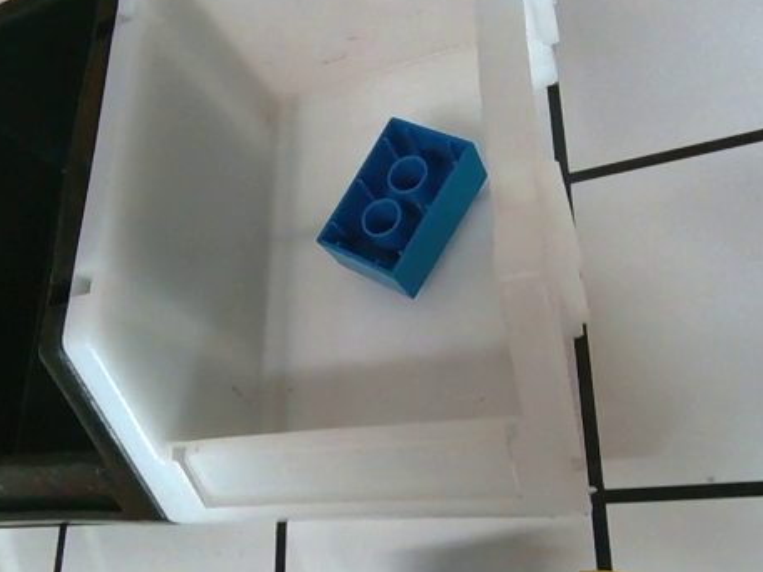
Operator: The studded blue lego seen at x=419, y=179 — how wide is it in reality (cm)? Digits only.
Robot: 3.6
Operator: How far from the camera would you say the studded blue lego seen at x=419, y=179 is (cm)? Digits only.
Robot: 21.3
